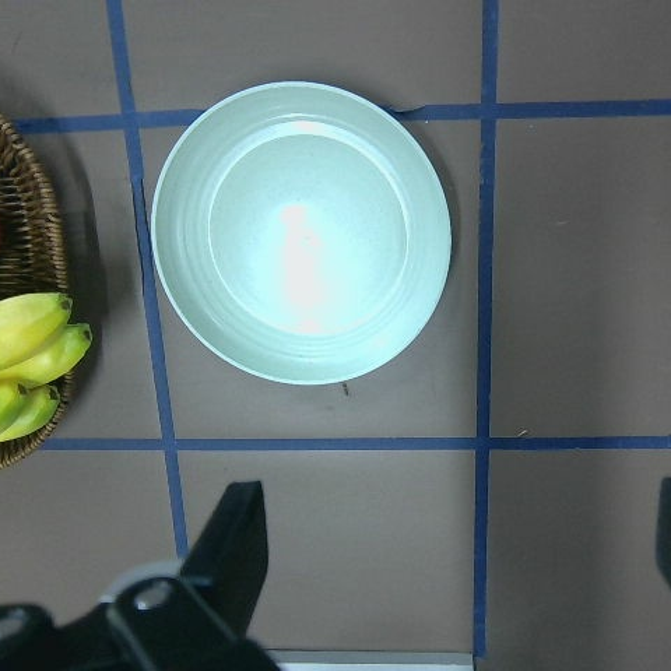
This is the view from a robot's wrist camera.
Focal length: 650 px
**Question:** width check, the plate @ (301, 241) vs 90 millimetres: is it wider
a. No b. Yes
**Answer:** b. Yes

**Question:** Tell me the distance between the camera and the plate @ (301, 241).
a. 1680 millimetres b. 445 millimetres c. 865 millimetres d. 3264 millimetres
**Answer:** b. 445 millimetres

